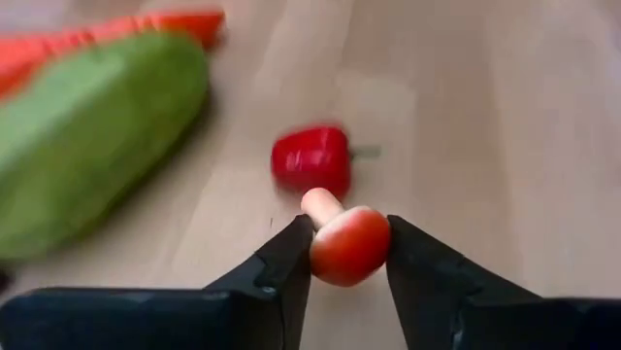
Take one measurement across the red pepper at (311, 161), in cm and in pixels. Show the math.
Actual size ≈ 3.3 cm
Edge pixels: (272, 161), (349, 161)
Apparent size = 349 - 272 = 77 px
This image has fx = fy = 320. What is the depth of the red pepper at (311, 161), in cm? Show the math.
Depth = focal length · actual size / apparent size = 320 · 3.3 / 77 = 13.7 cm
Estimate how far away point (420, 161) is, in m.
0.161
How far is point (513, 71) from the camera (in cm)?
20.7
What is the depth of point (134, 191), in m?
0.141
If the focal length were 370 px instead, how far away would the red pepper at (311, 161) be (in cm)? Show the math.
Depth = focal length · actual size / apparent size = 370 · 3.3 / 77 = 15.9 cm
